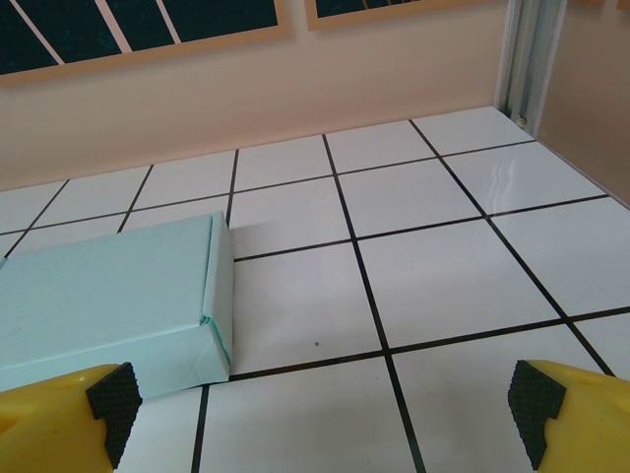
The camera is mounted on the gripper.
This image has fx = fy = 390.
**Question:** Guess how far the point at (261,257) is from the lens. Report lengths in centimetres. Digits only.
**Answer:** 28.9

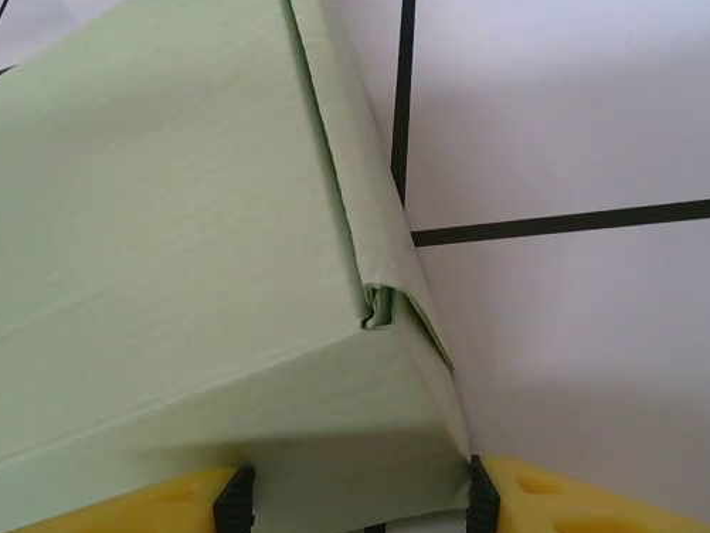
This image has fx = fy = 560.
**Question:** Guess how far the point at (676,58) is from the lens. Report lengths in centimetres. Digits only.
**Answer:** 11.8

